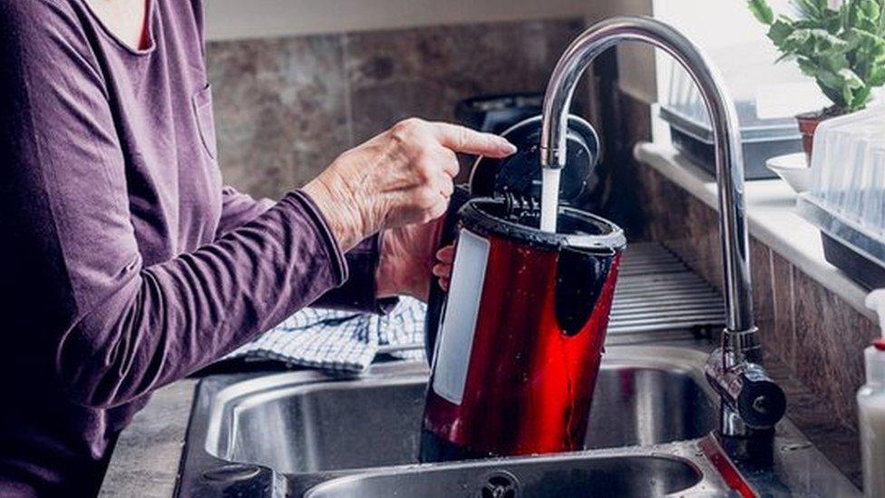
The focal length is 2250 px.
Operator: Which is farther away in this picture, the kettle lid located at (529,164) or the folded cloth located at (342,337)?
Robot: the folded cloth
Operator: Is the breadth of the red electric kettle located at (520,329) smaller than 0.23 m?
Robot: yes
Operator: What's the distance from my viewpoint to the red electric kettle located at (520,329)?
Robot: about 1.86 m
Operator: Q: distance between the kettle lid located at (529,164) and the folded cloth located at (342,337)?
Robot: about 0.41 m
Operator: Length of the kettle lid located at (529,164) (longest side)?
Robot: about 0.11 m
